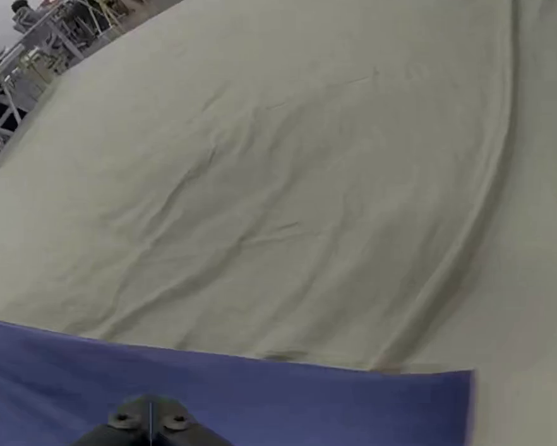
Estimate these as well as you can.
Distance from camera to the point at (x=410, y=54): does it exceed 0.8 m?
no
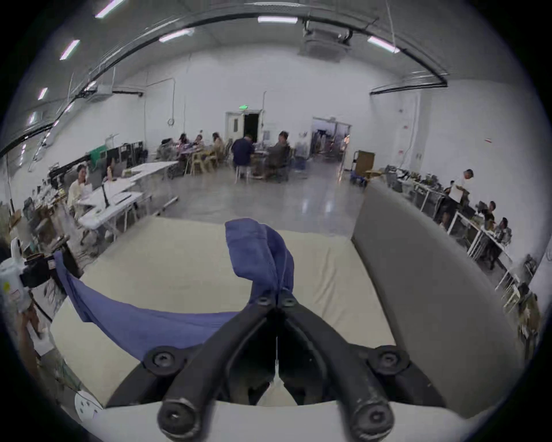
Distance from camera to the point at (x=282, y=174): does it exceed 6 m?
no
